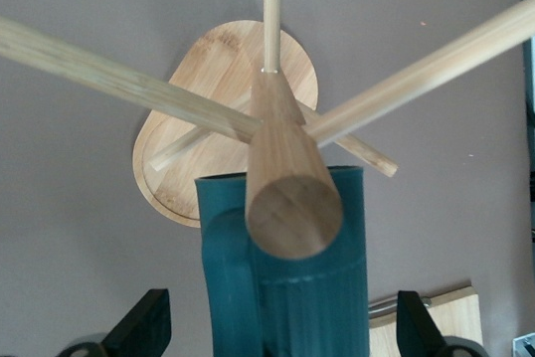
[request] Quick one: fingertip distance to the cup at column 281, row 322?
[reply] Around 2.8cm to the cup at column 281, row 322.
